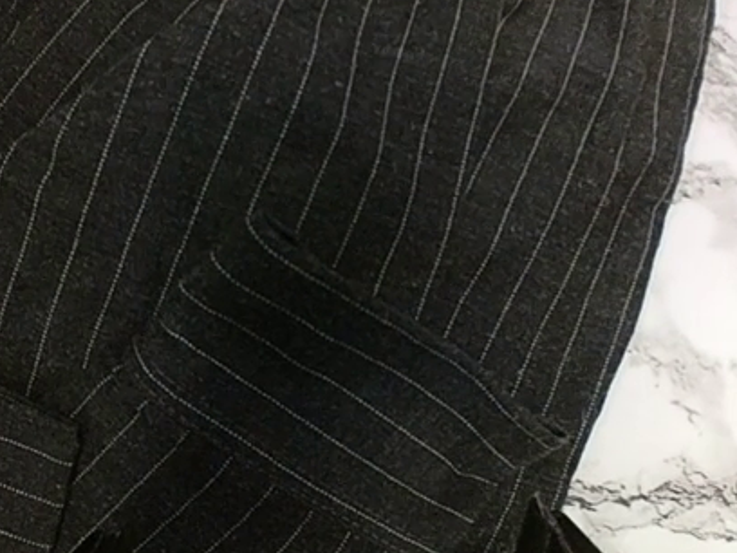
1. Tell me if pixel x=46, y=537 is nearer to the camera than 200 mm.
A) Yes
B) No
A
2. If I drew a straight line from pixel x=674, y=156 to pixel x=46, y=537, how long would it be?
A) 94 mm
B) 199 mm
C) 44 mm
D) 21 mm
B
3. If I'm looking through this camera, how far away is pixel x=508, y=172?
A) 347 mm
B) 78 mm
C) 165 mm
C
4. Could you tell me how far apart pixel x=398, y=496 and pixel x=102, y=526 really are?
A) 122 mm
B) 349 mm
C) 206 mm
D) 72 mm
D
